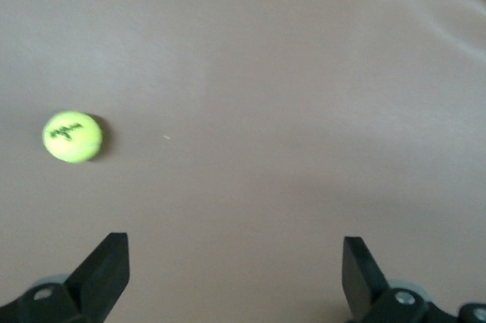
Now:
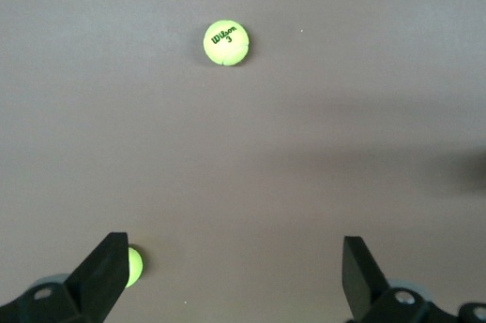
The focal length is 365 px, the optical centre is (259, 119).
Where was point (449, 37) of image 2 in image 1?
[328, 175]
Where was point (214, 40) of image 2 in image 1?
[53, 135]
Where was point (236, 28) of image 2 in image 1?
[83, 126]
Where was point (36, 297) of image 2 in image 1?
on the gripper
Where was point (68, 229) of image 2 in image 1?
out of view
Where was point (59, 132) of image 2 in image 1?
out of view
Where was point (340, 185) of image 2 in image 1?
[182, 315]
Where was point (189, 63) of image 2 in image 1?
[36, 147]
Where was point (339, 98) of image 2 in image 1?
[196, 218]
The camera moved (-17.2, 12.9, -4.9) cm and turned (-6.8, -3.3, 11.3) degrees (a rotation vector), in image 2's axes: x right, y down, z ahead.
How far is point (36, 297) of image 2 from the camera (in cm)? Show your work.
Match in image 1: it moves with the camera, so can't triangulate
Depth ~ 11.3 cm
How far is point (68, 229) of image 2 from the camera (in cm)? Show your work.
Match in image 1: out of view, so can't triangulate
Depth ~ 63.9 cm
